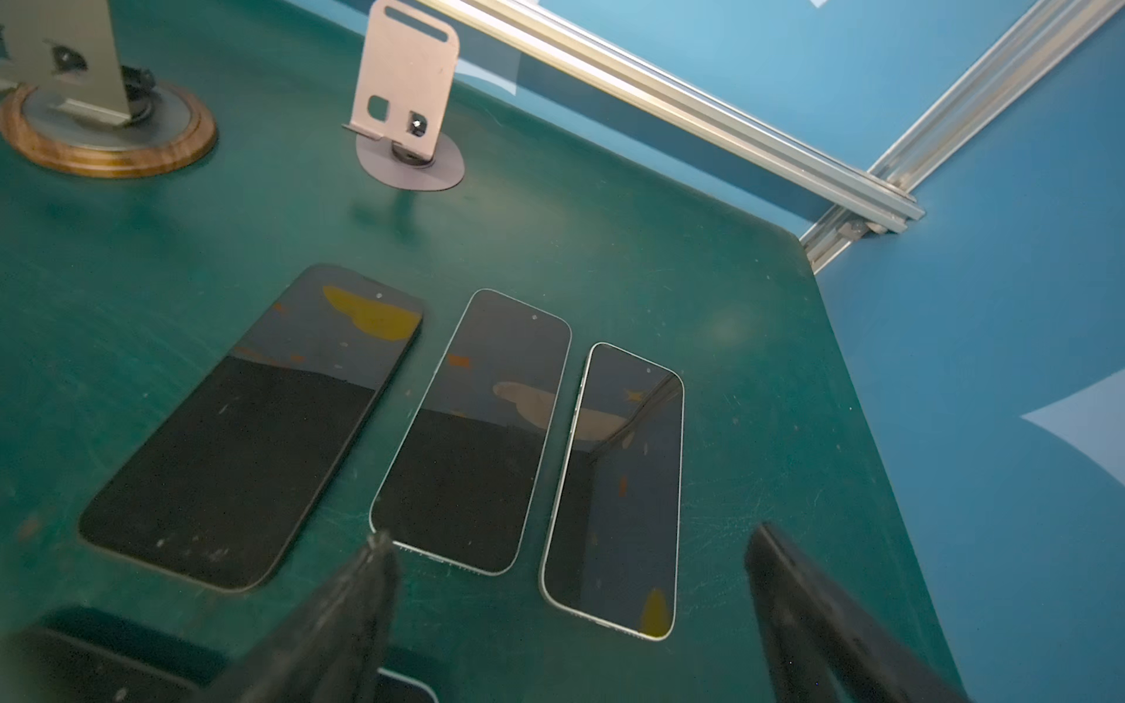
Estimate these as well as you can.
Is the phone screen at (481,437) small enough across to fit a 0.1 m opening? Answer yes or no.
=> Yes
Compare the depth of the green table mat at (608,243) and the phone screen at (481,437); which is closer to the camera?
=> The phone screen sits closer.
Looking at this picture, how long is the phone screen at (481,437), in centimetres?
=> It's about 14.8 cm long.
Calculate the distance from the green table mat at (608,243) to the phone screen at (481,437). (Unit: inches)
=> Just about 8.2 in.
